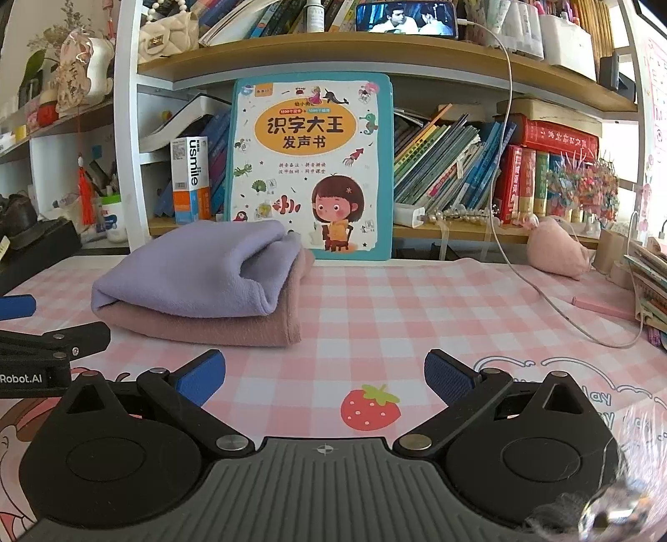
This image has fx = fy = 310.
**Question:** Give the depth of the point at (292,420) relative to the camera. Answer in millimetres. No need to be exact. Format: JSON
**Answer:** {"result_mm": 175}

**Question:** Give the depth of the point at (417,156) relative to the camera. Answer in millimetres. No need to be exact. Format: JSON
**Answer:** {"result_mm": 453}

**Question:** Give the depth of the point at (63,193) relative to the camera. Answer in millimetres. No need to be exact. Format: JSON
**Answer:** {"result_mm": 602}

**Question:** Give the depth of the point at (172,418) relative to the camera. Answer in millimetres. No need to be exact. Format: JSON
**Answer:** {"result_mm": 62}

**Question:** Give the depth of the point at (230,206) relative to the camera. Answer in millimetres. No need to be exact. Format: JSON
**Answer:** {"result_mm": 429}

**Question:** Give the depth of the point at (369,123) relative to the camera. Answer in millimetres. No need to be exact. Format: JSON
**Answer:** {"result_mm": 397}

